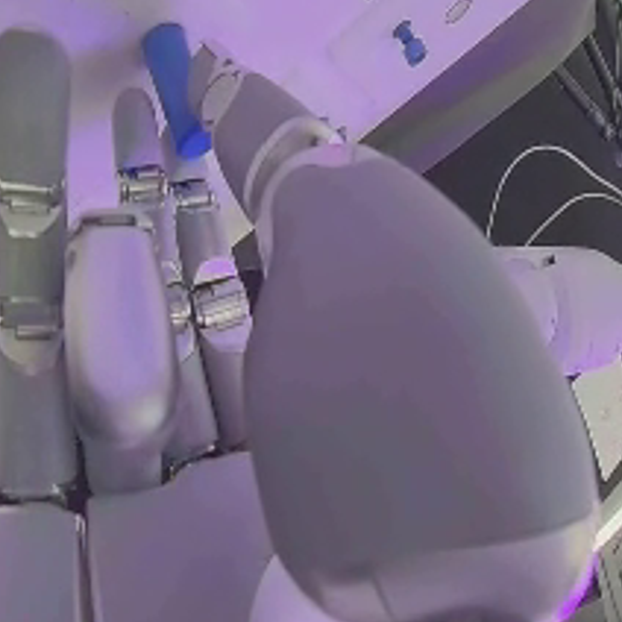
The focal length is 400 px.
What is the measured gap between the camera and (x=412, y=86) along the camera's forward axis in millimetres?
302

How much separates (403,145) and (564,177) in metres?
0.423

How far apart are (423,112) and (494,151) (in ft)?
1.270

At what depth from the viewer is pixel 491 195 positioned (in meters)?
0.705

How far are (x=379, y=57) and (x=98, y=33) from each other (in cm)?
17.5

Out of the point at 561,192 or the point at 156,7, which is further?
the point at 561,192

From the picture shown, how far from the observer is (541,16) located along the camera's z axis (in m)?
0.321

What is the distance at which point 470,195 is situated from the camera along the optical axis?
719 millimetres

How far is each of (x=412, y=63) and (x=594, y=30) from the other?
0.687 metres

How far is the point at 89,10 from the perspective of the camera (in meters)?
0.096

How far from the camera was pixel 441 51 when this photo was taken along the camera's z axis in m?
0.267

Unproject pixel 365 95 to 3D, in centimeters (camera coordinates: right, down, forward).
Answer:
(4.0, -12.3, 26.4)

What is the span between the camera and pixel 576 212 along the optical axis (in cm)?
66.0

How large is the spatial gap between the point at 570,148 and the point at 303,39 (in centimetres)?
70.0

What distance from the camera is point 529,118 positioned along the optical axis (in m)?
0.656

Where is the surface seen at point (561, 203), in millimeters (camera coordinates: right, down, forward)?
(484, -144, 663)

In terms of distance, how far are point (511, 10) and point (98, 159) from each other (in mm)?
330

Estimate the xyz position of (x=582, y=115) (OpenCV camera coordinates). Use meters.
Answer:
(0.531, -0.275, 0.621)

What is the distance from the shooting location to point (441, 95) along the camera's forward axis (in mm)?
369
